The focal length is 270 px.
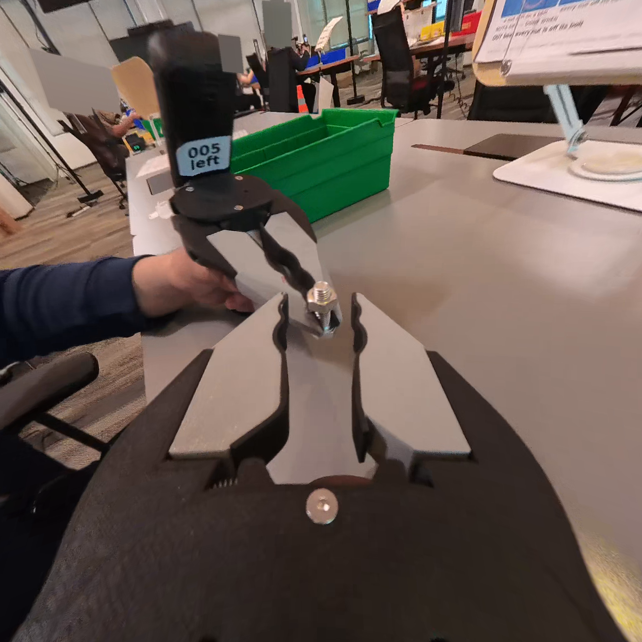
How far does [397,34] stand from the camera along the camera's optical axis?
2096mm

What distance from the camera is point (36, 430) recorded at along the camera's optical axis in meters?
1.245

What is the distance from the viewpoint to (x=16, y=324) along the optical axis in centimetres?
28.8

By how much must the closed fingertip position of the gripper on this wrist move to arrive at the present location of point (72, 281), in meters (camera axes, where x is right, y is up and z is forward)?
(-0.267, 0.028, 0.137)

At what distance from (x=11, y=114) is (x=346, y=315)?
7358 mm

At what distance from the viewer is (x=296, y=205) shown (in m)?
0.217

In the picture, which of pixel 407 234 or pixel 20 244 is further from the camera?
pixel 20 244

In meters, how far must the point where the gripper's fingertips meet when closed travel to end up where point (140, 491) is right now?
0.115

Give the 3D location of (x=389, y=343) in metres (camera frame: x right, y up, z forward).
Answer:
(0.025, -0.008, 0.097)

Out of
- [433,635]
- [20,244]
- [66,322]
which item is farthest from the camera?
[20,244]

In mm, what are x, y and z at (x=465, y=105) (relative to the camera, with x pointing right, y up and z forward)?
(1659, 2477, 3091)

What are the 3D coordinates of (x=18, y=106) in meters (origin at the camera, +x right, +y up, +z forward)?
(-4.091, 2.906, 3.643)

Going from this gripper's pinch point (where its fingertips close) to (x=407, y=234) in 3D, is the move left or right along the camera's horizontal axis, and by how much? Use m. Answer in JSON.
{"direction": "right", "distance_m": 0.109}

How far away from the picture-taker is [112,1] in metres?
4.629

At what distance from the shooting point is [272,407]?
73 mm

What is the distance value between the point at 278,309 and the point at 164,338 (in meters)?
0.235

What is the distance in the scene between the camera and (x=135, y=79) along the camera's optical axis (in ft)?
4.288

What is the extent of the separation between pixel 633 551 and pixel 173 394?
0.670 ft

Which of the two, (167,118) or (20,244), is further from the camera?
(20,244)

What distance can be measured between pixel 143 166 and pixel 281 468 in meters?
1.342

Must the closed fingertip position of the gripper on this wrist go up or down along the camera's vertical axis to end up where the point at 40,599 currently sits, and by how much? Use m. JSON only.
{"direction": "down", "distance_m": 0.058}

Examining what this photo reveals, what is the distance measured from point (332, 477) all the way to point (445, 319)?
0.156 metres

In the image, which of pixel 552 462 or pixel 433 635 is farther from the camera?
pixel 552 462

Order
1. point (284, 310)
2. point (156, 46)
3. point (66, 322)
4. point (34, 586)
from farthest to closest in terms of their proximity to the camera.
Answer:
point (66, 322), point (34, 586), point (156, 46), point (284, 310)

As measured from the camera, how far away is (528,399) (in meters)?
0.174

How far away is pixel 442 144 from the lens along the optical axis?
539mm

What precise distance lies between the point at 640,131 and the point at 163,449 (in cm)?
69.4
